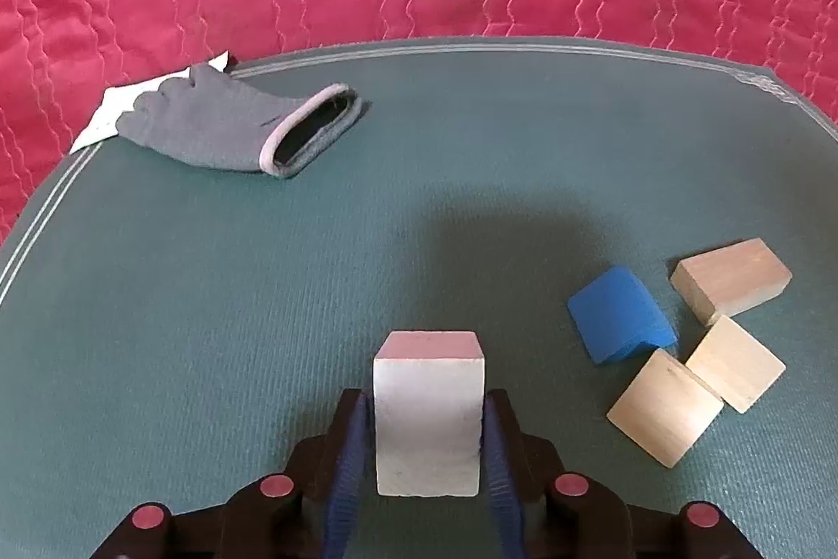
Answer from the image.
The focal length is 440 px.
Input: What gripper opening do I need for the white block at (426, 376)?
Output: 28 millimeters
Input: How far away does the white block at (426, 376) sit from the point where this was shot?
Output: 112 millimeters
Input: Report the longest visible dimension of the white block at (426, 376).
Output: 47 millimeters
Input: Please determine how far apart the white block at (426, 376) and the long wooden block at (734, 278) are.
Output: 137 millimeters
